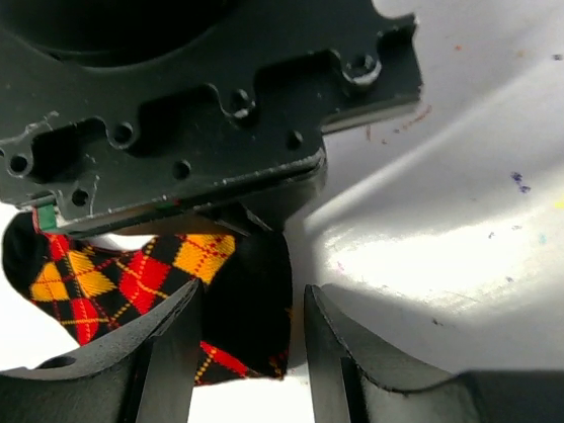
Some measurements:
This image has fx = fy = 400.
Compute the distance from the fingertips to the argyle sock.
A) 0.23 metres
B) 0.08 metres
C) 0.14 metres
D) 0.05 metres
C) 0.14 metres
